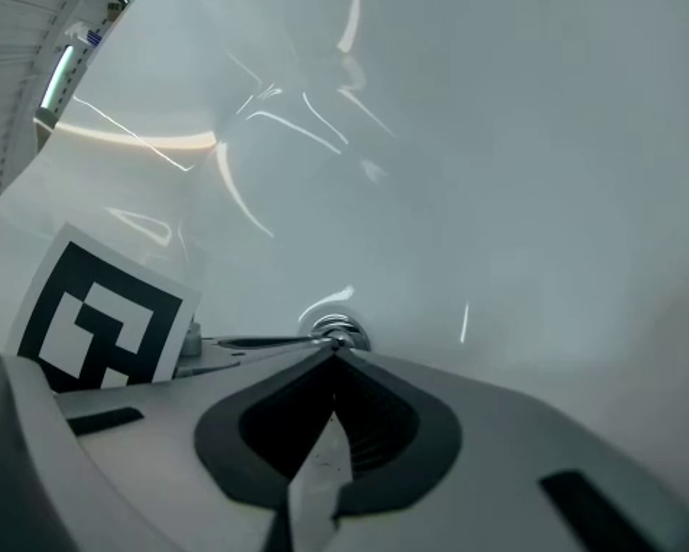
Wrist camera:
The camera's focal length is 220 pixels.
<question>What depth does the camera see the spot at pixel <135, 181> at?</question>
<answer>372 millimetres</answer>
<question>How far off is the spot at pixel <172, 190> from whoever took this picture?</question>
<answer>433 millimetres</answer>
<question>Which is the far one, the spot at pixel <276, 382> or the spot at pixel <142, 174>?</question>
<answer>the spot at pixel <142, 174></answer>
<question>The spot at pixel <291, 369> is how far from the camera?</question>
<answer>83 millimetres</answer>
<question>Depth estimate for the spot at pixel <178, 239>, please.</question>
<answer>378 millimetres</answer>
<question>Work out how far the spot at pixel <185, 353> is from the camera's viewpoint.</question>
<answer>90 millimetres</answer>
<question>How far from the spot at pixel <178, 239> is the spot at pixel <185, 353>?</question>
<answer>409 millimetres</answer>
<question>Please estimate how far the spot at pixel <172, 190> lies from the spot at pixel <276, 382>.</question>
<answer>600 millimetres</answer>
